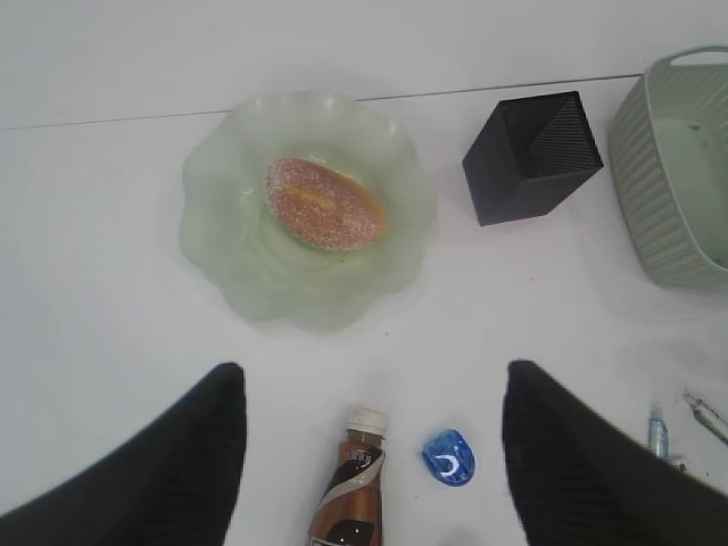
I'd like to know the vertical offset, gripper frame, from my fingers' line to the coffee bottle at [347, 520]. Answer: 25.1 cm down.
Where does the coffee bottle at [347, 520] sit laterally compared with the fingertips? Answer: 1.6 cm left.
The bread at [324, 209], relative to the gripper: left side or right side? Answer: Left.
How far away along the pointing direction is the bread at [324, 209] from the gripper fingertips? Answer: 34.7 cm.
How much approach distance remains between the fingertips and the coffee bottle at [347, 520]? Answer: 20.8 cm.
